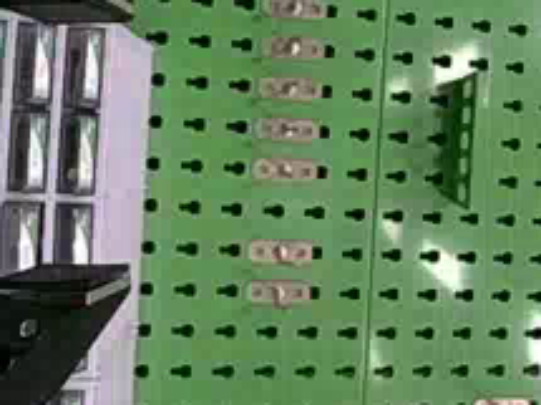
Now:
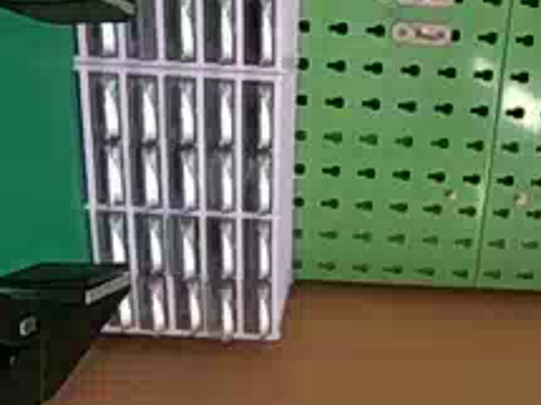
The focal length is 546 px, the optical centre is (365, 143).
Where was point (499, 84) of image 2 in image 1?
[365, 342]
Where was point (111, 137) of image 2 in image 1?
out of view
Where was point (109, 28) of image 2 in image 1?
out of view
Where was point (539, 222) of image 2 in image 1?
out of view
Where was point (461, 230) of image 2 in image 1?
out of view
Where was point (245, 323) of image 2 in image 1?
out of view
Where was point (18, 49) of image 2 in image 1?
out of view
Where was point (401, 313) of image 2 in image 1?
out of view
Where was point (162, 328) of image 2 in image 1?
out of view
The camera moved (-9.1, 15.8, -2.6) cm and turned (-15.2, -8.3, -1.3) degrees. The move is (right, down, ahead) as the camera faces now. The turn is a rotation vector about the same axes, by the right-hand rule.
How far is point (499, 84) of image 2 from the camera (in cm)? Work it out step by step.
Match in image 1: (365, 342)
Lens distortion: small
Without the rotation = (365, 342) rotated by (15.2, 8.3, 1.3) degrees = (440, 191)
Parallax in y = 191 - 84 = 107 px
Pixels from centre = 191 - 143 = 48 px
Depth = (focal length * move down - pixels from centre * move ahead) / parallax = (546 * 15.8 - 48 * (-2.6)) / 107 = (8626.8 - (-124.8)) / 107 = 8751.6 / 107 = 81.8 cm
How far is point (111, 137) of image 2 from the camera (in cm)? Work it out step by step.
Match in image 1: out of view, so can't triangulate
Estimated depth: about 65.4 cm
